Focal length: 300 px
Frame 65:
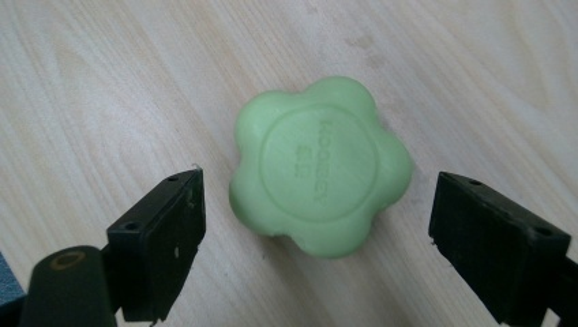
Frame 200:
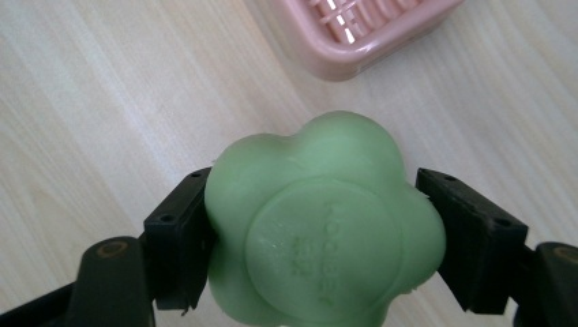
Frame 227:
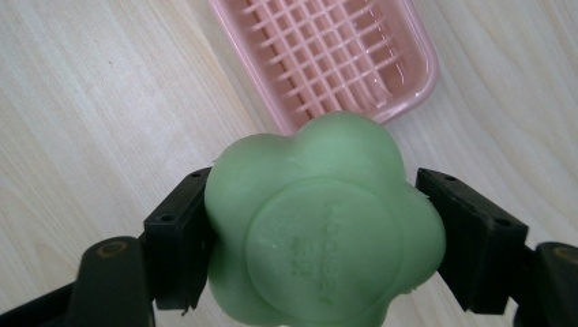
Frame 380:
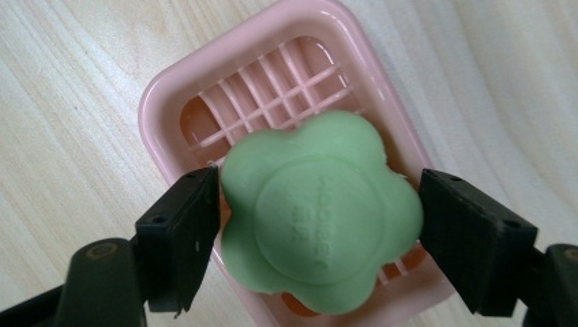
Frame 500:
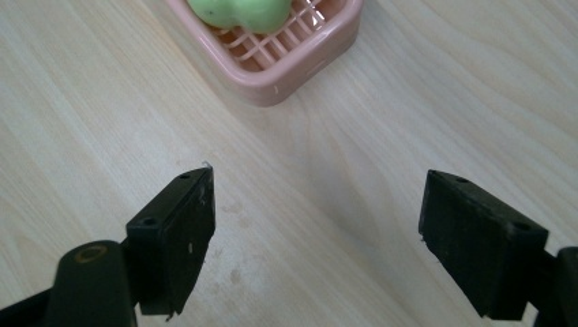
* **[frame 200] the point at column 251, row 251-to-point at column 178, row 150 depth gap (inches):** 3.7
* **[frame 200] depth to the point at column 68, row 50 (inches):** 6.3
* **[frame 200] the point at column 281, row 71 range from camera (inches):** 6.2
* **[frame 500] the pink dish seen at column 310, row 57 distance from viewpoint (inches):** 5.9
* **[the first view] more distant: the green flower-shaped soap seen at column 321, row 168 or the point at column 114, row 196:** point at column 114, row 196
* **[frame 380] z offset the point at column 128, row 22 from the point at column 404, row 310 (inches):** 0.8
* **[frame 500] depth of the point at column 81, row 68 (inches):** 7.4
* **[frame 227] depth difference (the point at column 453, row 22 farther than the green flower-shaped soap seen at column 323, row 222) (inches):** 4.1
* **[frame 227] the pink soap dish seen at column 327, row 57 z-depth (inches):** 6.2
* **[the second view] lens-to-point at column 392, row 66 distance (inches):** 6.2
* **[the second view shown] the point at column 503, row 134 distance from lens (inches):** 6.2
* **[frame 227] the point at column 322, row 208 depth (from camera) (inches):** 2.6
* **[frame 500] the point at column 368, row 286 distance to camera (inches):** 6.6
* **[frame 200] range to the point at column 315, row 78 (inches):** 6.2
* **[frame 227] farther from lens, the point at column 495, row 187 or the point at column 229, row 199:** point at column 495, row 187
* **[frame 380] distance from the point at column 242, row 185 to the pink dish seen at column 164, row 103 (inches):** 2.0
